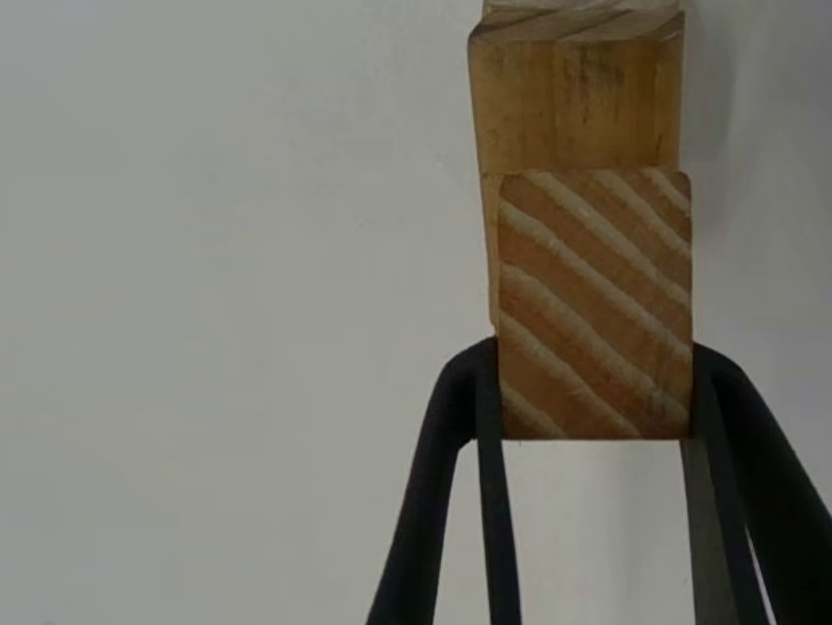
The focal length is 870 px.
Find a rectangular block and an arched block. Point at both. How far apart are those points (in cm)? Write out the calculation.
Rectangular block: at (594, 301), depth ≈ 10.4 cm
Arched block: at (579, 82), depth ≈ 10.2 cm
Offset in the image plane ≈ 2.6 cm
Depth offset = 10.4 - 10.2 = 0.2 cm
Total distance = √(offset in the image plane² + depth offset²) = √(2.6² + 0.2²) = 2.6 cm
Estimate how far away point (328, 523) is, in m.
0.26
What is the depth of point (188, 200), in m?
0.20
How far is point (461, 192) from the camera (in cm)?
17.9
